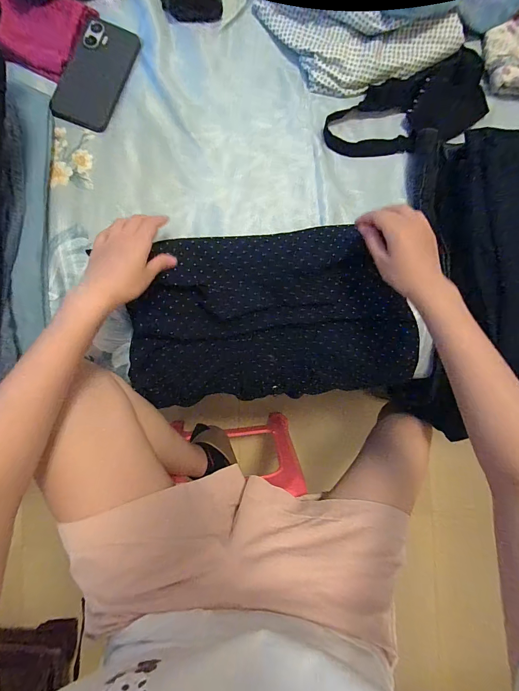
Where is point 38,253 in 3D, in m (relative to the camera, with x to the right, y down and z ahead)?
(-0.286, -0.119, 0.415)

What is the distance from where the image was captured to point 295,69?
19.70 inches

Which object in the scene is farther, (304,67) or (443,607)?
(443,607)

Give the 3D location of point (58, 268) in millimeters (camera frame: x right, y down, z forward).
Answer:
(-274, -106, 438)

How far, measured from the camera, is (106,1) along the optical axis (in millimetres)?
479

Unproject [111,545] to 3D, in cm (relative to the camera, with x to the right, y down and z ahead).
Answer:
(-16.6, 22.5, 36.1)

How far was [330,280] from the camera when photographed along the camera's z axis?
456 millimetres

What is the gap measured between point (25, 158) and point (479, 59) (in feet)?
2.325

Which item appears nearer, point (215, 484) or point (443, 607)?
point (215, 484)

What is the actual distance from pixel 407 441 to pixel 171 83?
2.242ft

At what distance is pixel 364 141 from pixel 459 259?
240 millimetres

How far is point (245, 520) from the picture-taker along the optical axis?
441mm

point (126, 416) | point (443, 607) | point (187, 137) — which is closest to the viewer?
point (126, 416)

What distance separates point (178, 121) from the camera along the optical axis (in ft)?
1.565

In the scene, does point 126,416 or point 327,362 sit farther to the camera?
point 327,362

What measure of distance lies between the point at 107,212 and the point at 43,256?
4.14 inches

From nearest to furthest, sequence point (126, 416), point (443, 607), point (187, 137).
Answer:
point (126, 416) → point (187, 137) → point (443, 607)

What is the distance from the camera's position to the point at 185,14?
488 mm

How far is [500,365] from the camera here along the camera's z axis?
31.5 cm

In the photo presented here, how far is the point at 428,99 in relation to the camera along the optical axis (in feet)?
1.651

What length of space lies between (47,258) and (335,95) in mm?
495

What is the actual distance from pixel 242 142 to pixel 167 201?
15.0 centimetres

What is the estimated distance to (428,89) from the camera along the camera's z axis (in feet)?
1.648
